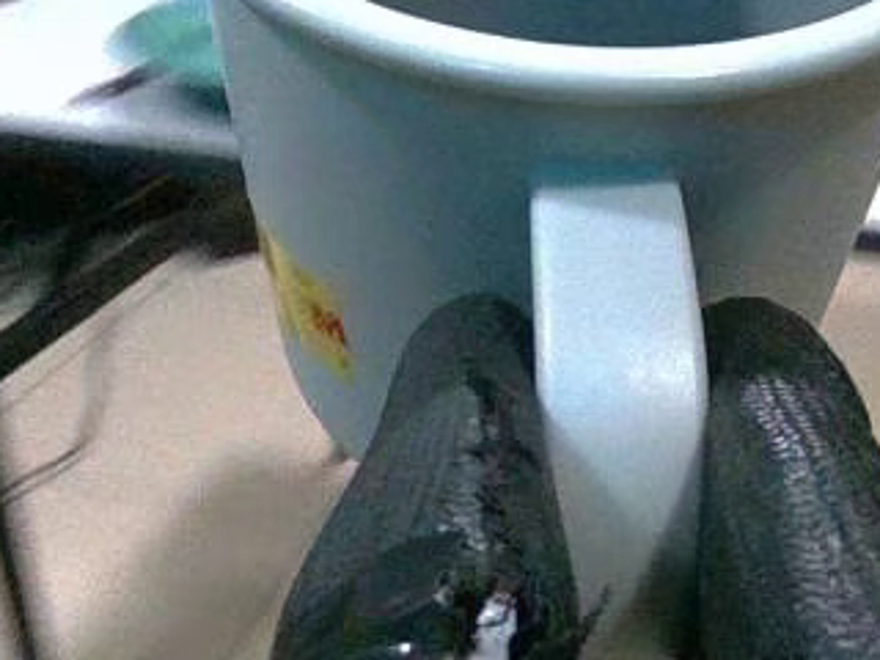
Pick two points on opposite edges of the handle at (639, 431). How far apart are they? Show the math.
Actual span ≈ 1.0 cm
Edge pixels: (548, 436), (702, 429)
Apparent span = √((702 − 548)² + (436 − 429)²) = 154 px
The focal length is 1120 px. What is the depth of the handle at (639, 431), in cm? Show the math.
Depth = focal length × actual span / apparent span = 1120 × 1.0 / 154 = 7.3 cm
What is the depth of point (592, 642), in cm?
7.7
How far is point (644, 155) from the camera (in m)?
0.085
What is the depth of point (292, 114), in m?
0.096
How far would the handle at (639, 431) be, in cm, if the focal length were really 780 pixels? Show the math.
Depth = focal length × actual span / apparent span = 780 × 1.0 / 154 = 5.1 cm
